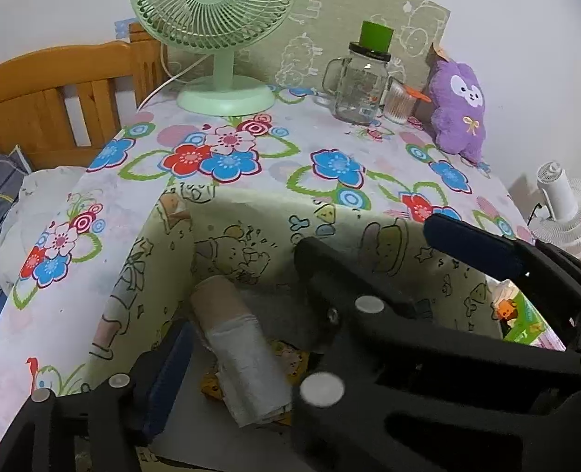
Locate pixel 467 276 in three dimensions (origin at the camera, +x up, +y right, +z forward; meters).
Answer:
(-0.024, 0.114, 0.157)

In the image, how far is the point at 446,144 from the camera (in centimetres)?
48.2

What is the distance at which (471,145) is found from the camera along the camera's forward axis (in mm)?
475

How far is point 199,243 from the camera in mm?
175

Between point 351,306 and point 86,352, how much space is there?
200 mm

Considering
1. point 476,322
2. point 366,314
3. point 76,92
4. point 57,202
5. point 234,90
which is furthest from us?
point 76,92

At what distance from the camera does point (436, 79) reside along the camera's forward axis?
46.8cm

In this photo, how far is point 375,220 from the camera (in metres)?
0.16

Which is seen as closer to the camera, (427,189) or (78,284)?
(78,284)

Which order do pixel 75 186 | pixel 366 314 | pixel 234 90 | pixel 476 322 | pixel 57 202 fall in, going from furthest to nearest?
1. pixel 234 90
2. pixel 57 202
3. pixel 75 186
4. pixel 476 322
5. pixel 366 314

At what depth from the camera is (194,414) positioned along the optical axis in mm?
147

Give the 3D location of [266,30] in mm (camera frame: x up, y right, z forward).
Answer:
(281, -26, 316)

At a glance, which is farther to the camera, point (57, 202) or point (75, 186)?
point (57, 202)

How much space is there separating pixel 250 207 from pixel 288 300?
0.08 m

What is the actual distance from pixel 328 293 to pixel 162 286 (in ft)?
0.32

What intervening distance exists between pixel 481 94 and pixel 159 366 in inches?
27.24

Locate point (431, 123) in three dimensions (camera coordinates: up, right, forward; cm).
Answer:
(25.1, 31.7, 54.9)

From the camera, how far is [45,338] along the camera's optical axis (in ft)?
0.51

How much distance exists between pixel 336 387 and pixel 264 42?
607 millimetres

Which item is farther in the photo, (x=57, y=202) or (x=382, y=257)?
(x=57, y=202)

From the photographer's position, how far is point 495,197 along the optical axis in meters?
0.43

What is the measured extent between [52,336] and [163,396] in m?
0.18

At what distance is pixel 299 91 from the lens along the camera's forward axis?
0.54 m
